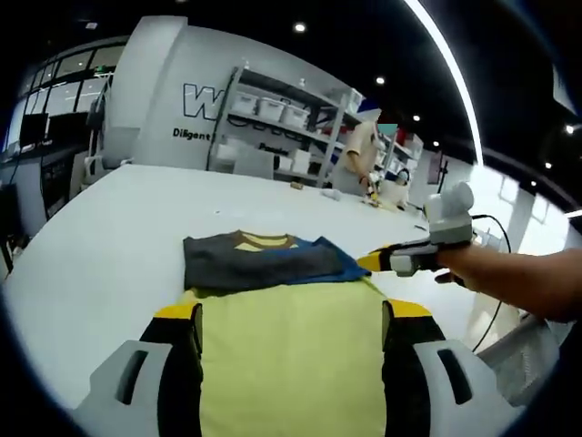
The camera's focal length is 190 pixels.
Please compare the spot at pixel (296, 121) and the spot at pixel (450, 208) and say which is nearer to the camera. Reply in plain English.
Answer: Looking at the spot at pixel (296, 121) and the spot at pixel (450, 208), the camera sits closer to the spot at pixel (450, 208).
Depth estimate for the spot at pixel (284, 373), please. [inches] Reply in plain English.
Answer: In this image, the depth of the spot at pixel (284, 373) is roughly 6.0 in.
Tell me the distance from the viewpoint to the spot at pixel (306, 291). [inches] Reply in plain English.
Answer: Seen from the camera, the spot at pixel (306, 291) lies at a depth of 11.6 in.
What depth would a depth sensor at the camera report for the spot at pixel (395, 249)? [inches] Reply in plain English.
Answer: Along the camera's viewing axis, the spot at pixel (395, 249) is 11.1 in out.
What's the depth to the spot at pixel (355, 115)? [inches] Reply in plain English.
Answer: Seen from the camera, the spot at pixel (355, 115) lies at a depth of 100.0 in.
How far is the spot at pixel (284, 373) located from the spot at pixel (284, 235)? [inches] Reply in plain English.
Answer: The 3D distance between the spot at pixel (284, 373) and the spot at pixel (284, 235) comes to 13.4 in.
